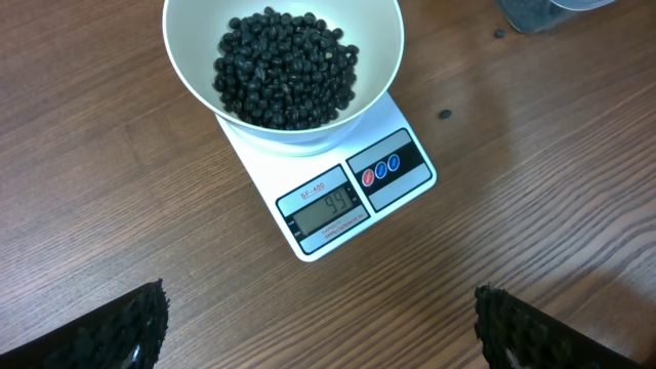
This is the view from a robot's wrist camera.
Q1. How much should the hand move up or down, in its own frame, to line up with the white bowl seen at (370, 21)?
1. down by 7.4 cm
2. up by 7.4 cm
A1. 2. up by 7.4 cm

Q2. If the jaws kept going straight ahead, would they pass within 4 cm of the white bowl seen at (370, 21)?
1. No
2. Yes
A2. 1. No

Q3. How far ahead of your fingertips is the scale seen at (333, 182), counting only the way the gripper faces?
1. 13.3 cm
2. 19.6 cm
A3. 2. 19.6 cm

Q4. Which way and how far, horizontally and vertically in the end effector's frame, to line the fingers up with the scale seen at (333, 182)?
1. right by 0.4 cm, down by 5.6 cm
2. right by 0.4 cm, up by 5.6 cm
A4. 1. right by 0.4 cm, down by 5.6 cm

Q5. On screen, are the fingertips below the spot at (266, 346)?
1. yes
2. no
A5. 2. no

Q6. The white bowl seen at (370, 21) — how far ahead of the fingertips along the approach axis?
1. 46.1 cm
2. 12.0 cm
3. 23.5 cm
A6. 3. 23.5 cm

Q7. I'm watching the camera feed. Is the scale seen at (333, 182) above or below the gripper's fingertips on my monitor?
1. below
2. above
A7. 2. above

